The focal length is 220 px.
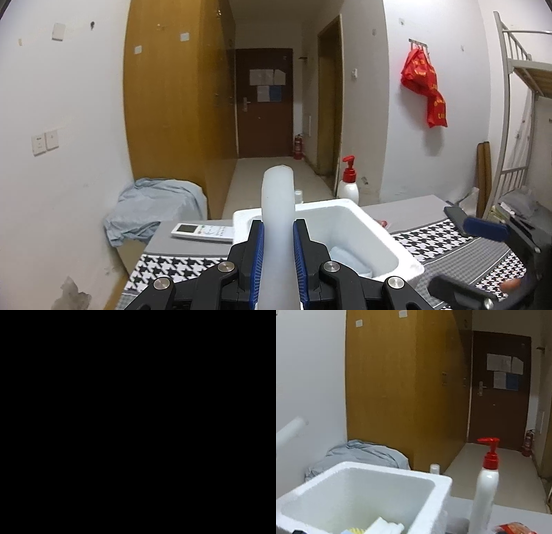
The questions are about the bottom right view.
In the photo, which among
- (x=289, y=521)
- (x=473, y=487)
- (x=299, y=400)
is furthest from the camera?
(x=473, y=487)

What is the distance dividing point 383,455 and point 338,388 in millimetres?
633

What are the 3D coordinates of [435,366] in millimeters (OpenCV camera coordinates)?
(185, -477, 1814)

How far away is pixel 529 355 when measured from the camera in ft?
10.72

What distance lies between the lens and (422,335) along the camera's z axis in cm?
149.6

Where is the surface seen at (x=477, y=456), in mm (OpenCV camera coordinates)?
(967, 496, 3161)

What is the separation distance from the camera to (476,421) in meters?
3.82

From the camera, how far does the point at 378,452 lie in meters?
1.49

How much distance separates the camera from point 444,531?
0.874 feet

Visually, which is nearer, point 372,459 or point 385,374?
point 372,459

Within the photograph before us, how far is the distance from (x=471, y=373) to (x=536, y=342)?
1357 mm

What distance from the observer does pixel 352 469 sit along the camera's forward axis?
1.007 feet

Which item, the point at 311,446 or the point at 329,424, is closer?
the point at 311,446

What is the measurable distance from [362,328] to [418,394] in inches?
26.49

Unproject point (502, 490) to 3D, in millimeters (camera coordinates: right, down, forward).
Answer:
(974, 698, 2124)

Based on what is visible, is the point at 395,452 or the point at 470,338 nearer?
the point at 395,452

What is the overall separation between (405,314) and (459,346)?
1449mm

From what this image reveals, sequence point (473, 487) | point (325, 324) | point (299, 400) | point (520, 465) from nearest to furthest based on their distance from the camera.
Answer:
point (299, 400), point (325, 324), point (473, 487), point (520, 465)

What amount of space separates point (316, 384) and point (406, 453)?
2.671 ft

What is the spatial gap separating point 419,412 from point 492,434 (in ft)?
8.43

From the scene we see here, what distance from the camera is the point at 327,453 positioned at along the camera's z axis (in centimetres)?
150.7

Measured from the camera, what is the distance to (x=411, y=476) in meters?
0.28

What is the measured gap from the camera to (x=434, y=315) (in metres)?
1.70
